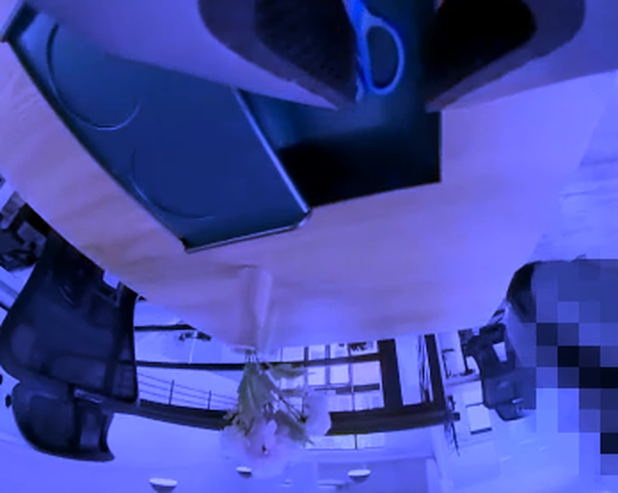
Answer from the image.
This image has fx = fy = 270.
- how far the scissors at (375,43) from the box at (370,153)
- Around 95 mm
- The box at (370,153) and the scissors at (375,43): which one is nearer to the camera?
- The scissors
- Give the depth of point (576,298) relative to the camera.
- Around 68 mm
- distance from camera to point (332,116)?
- Around 224 mm
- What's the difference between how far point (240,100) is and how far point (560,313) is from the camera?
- Around 86 mm
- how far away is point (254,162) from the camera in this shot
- Around 194 mm
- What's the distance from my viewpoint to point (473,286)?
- Around 466 mm
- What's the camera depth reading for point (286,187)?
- Around 210 mm
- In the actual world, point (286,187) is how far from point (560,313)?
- Around 192 mm
